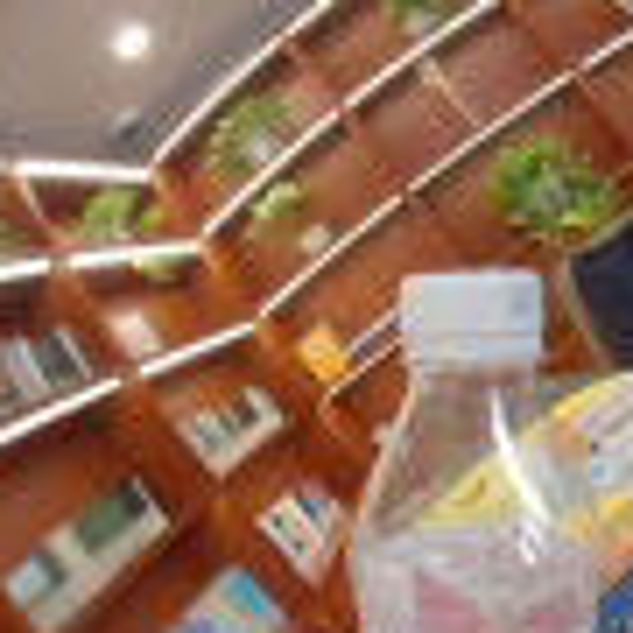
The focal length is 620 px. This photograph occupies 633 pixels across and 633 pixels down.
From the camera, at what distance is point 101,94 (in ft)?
7.644

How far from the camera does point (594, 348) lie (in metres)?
0.983

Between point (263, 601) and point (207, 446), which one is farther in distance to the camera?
point (207, 446)

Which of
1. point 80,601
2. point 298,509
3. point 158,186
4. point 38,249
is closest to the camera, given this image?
point 80,601

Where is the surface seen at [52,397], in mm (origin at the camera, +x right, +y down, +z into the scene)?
(-701, 184, 1487)

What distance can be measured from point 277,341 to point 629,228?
1834 millimetres

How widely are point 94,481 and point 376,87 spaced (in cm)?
174.5

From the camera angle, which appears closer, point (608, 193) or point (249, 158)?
point (608, 193)

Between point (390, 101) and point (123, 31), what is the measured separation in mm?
1136

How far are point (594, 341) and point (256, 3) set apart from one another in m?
2.075

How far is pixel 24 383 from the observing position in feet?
5.170

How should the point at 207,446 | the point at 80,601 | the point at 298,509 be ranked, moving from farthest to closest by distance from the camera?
the point at 298,509 → the point at 207,446 → the point at 80,601

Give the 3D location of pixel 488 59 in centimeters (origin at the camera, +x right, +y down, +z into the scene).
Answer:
(63.2, -105.5, 227.3)

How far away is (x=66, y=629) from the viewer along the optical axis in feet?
3.464

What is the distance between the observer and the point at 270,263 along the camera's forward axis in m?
2.717

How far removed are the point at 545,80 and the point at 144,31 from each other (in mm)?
1582

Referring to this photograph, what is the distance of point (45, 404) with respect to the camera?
1.451m

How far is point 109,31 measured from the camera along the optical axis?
200.2cm

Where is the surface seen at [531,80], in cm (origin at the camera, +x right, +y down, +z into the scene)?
(79.6, -96.4, 223.0)

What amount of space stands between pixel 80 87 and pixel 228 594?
1916 millimetres

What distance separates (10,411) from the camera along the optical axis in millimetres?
1345

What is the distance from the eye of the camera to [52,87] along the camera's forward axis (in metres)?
2.101
